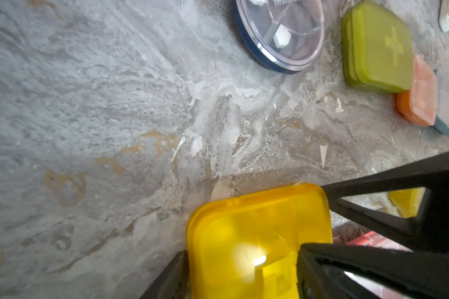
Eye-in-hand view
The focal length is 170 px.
Query: The orange pillbox at 418,94 is not as close as the round dark pillbox at 280,35 to which side edge of the photo, right or left?
Options: left | right
Result: left
Query: Loading items starting from the right side of the image, is the lime-olive pillbox at 377,45 loaded before or after the round dark pillbox at 280,35?
Options: before | after
Result: before
Query: Would the lime-olive pillbox at 377,45 be on the left or right hand side of a person looking over the camera's shoulder?
Options: right | left
Result: right
Query: Moving sideways, through which edge could the orange pillbox at 418,94 leave the frame only after the longer trip: left or right?
Options: left | right
Result: left
Query: Consider two claims. First: the round dark pillbox at 280,35 is farther from the lens than the orange pillbox at 418,94. Second: the orange pillbox at 418,94 is farther from the lens than the round dark pillbox at 280,35. Which one is wrong, the first claim or the second claim?
Options: the second claim | the first claim
Result: the first claim
